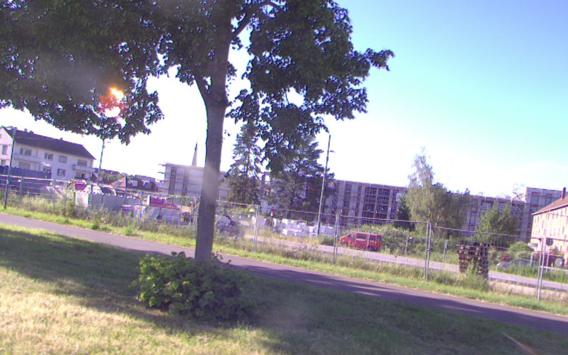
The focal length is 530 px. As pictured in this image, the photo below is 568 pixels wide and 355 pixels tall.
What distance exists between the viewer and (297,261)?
1833cm

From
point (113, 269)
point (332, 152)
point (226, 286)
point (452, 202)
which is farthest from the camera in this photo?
point (452, 202)

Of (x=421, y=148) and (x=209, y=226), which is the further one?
(x=421, y=148)

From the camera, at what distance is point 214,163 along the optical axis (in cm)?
818

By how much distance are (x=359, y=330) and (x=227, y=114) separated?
4362mm

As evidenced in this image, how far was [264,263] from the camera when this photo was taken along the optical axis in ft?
58.1

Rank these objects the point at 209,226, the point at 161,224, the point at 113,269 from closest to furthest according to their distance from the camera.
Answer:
1. the point at 209,226
2. the point at 113,269
3. the point at 161,224

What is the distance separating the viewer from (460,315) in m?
10.2

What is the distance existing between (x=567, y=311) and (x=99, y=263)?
1179 cm

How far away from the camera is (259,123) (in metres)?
9.87

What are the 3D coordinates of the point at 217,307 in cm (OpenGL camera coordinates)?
(-98, -184, -772)

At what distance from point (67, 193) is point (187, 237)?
8872mm

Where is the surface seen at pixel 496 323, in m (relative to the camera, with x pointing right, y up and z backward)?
(4.11, -2.71, -9.79)

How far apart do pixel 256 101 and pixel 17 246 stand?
856 centimetres

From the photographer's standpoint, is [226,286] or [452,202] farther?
[452,202]

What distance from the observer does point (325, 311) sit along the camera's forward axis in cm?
931

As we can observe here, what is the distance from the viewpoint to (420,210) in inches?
2544

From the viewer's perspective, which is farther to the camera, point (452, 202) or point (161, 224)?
point (452, 202)

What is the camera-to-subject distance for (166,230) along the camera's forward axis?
2407 centimetres

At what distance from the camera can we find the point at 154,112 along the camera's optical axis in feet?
31.8

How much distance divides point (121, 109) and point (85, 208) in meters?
19.7

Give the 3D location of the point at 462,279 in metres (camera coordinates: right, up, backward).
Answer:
(5.67, -3.10, -16.20)

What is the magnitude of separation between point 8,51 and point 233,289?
554 cm
